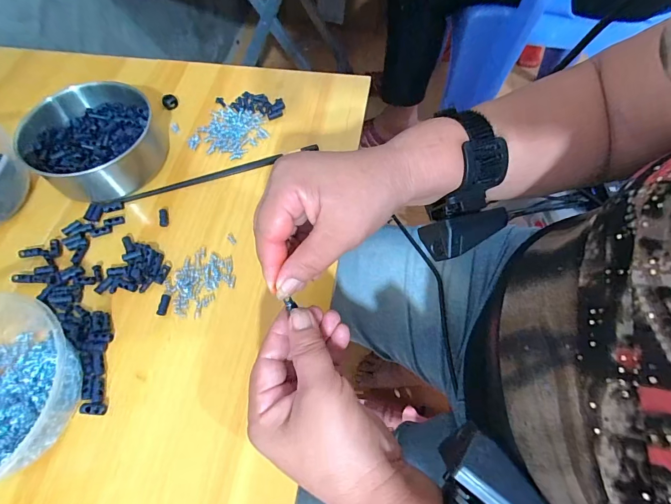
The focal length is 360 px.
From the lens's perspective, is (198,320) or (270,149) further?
(270,149)

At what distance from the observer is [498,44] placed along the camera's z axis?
0.66 meters

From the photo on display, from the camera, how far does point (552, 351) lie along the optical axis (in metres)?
0.21

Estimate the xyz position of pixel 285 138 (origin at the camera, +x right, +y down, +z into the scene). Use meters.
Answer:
(-0.057, -0.130, 0.415)

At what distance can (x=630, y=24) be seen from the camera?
64.3 centimetres

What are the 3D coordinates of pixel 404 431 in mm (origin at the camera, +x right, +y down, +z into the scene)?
(72, 187, 377)

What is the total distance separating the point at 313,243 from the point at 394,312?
215 millimetres

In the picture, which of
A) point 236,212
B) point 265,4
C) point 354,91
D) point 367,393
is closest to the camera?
point 236,212

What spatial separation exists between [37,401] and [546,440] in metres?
0.35

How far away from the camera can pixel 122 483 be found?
26.1 centimetres

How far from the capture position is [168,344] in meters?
0.31

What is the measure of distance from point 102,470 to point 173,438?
5.4 centimetres

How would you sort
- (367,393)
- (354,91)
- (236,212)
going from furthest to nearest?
(367,393)
(354,91)
(236,212)

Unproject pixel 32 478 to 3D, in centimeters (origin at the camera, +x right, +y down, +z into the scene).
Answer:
(-22.3, 16.6, 26.5)

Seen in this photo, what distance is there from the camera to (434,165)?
9.20 inches

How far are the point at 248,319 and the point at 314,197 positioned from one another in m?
0.15

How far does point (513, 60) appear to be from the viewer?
2.167ft

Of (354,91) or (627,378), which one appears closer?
(627,378)

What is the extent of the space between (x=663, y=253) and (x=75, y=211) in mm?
464

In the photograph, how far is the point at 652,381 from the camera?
15.7 centimetres

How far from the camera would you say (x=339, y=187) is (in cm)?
21.0

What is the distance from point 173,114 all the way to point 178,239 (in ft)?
0.58

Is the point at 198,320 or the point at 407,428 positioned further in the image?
the point at 407,428
